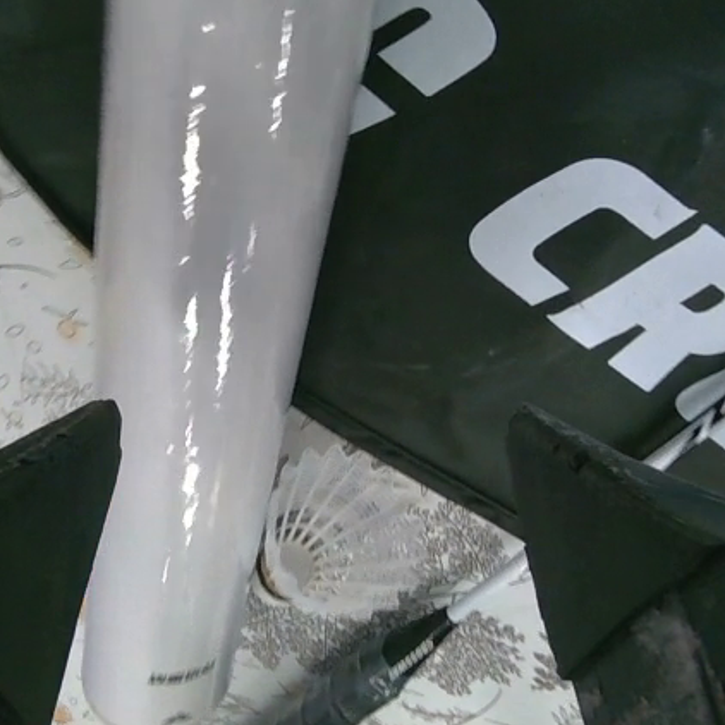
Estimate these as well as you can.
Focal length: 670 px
Measured sideways from the fingers, the position of the long white tube near <237, 40> is 1.6 centimetres to the left.
Measured at the fingertips, my distance to the white shuttlecock is 15.3 centimetres.
The axial distance from the jaws to the long white tube near <237, 40> is 6.1 centimetres.
